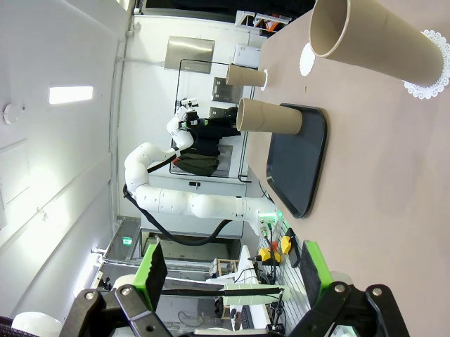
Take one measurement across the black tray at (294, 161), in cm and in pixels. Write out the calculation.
Actual size ≈ 26.6 cm
Opposite edges: (286, 206), (304, 106)
Apparent size = √((304 − 286)² + (206 − 106)²) = 102 px
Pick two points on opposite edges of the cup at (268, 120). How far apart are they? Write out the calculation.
Actual size ≈ 6.9 cm
Opposite edges: (268, 131), (270, 104)
Apparent size = √((270 − 268)² + (131 − 104)²) = 27 px
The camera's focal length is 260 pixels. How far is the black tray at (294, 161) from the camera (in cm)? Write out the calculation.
Depth = focal length × actual size / apparent size = 260 × 26.6 / 102 = 67.8 cm
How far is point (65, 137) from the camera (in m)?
2.433
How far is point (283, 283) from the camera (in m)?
0.980
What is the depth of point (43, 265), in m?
2.058
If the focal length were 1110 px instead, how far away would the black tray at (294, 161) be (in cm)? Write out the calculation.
Depth = focal length × actual size / apparent size = 1110 × 26.6 / 102 = 289.5 cm
